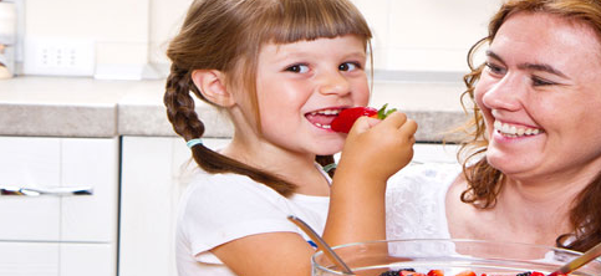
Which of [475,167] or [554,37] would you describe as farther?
[475,167]

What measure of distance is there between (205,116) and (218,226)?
1142 millimetres

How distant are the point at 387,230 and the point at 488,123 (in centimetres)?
32

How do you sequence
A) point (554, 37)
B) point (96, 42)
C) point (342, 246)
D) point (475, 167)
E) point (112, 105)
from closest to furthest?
point (342, 246), point (554, 37), point (475, 167), point (112, 105), point (96, 42)

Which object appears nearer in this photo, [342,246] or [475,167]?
[342,246]

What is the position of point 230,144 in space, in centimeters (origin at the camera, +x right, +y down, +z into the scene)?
(-12, 1, 175)

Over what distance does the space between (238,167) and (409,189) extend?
383mm

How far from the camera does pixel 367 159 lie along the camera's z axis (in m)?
1.46

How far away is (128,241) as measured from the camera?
2.65 meters

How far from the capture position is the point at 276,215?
1.46 m

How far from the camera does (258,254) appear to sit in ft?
4.60

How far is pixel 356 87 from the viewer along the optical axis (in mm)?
1664

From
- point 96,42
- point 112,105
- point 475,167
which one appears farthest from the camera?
point 96,42

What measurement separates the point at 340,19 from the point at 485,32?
1775mm

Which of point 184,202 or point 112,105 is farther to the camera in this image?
point 112,105

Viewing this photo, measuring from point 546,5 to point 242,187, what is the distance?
554mm

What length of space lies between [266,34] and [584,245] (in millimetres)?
607

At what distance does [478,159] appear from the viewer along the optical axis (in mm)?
1886

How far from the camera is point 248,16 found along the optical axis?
163cm

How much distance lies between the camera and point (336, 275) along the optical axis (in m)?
1.05

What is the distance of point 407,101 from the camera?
2835 mm

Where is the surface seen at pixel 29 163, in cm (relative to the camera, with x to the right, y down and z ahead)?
(-68, 6, 255)

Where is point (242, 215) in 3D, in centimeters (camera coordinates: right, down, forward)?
(-8, 11, 144)
